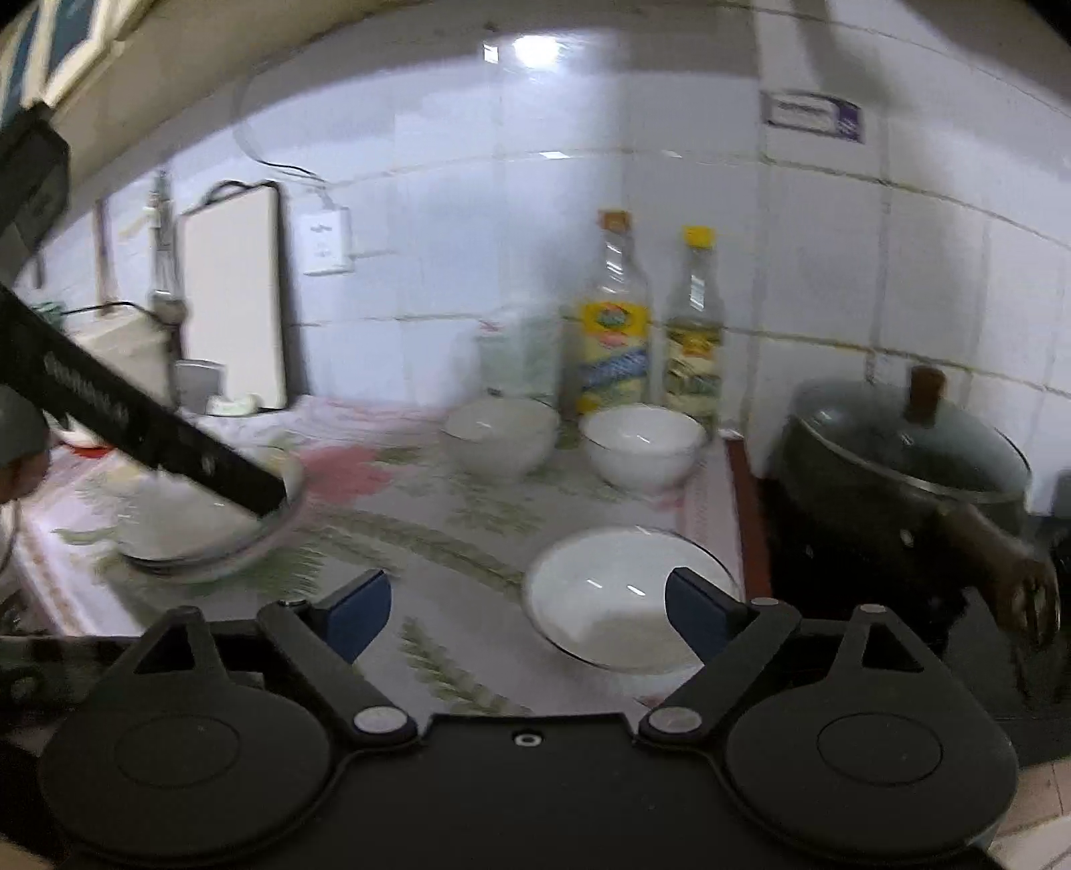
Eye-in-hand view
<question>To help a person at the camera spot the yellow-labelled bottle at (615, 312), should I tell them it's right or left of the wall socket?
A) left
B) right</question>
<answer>B</answer>
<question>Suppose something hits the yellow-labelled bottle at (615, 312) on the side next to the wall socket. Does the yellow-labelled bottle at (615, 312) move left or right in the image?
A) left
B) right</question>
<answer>B</answer>
